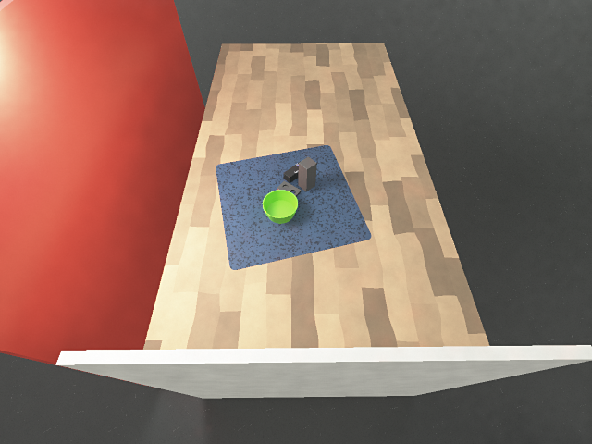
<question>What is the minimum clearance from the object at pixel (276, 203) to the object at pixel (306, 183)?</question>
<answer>About 6 cm</answer>
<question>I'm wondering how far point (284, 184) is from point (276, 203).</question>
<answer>About 8 cm</answer>
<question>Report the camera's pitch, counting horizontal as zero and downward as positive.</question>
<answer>About 56 deg</answer>
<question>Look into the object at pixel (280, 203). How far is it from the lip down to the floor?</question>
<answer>About 4 cm</answer>
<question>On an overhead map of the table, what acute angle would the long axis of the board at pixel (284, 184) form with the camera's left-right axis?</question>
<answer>About 36 deg</answer>
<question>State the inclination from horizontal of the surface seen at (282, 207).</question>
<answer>About 0 deg</answer>
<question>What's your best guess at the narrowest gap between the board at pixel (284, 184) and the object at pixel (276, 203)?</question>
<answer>About 2 cm</answer>
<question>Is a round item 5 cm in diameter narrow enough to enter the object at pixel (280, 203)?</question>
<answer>Yes</answer>
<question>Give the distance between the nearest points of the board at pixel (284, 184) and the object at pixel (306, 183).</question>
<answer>About 1 cm</answer>
